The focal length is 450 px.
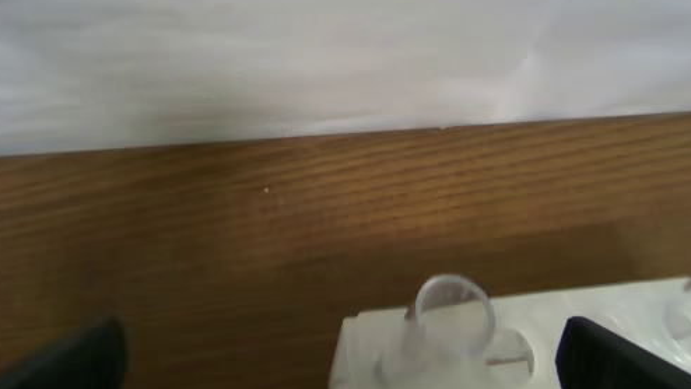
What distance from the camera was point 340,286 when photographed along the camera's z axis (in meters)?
0.236

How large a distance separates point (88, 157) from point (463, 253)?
0.743 feet

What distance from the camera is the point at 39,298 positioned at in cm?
22.0

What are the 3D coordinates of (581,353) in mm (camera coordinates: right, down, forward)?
(46, 31, 89)

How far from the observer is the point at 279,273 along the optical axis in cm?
23.8

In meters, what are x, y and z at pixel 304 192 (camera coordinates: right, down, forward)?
(-0.024, -0.001, 0.266)

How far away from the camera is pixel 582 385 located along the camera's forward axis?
0.088 m

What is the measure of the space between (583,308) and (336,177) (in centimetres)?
16.0

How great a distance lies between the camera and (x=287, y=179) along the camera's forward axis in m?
0.270

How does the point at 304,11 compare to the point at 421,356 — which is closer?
the point at 421,356

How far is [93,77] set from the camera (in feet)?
0.750

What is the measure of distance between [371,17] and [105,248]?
0.599 ft

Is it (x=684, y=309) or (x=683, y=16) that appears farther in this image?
(x=683, y=16)

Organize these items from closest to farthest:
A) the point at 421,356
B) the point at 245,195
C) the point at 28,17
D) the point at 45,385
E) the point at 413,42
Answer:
the point at 45,385 → the point at 421,356 → the point at 28,17 → the point at 413,42 → the point at 245,195

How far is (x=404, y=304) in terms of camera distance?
0.232 meters

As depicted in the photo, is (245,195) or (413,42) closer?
(413,42)

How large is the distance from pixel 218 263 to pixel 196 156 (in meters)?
0.074

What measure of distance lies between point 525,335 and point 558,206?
16.2cm

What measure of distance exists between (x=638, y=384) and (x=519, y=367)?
0.062 metres

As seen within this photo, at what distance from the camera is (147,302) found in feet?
0.733

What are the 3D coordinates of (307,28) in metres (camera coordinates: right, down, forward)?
(-0.019, -0.083, 0.224)

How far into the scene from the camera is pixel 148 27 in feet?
0.688

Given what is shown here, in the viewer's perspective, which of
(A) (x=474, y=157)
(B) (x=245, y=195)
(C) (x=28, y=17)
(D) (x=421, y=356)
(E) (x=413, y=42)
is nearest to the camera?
(D) (x=421, y=356)
